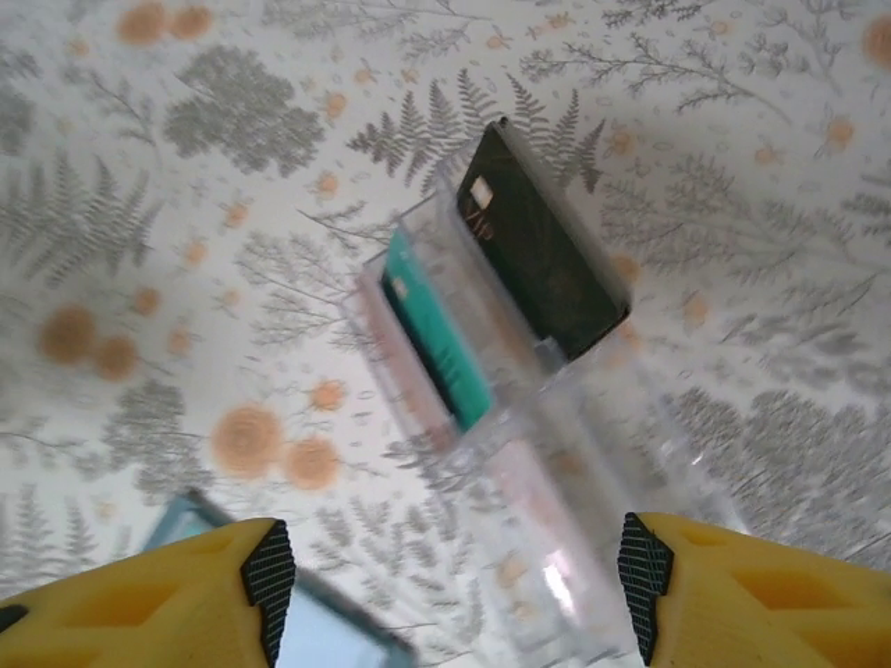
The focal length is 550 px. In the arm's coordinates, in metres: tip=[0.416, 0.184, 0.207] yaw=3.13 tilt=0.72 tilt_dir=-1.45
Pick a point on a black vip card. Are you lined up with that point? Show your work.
Black vip card: at (564, 284)
Going straight down, the gripper lands at: (496, 502)
Error right in the image ≈ 0.031 m
Error up in the image ≈ 0.080 m
Image right, in the arm's axes = (cos(yaw), sin(yaw)) = (cos(3.13), sin(3.13)) = (-1.000, 0.012)
Image up, in the arm's axes = (-sin(yaw), cos(yaw)) = (-0.012, -1.000)
Move = error right * image right + error up * image up = 0.031 * (-1.000, 0.012) + 0.080 * (-0.012, -1.000) = (-0.032, -0.080) m
New position = tip + move = (0.416, 0.184) + (-0.032, -0.080) = (0.384, 0.104) m
Distance to move = sqrt((-0.032)^2 + (-0.080)^2) = 0.086 m
Lined up (within 0.02 m)? 0.086 >= 0.02, so no
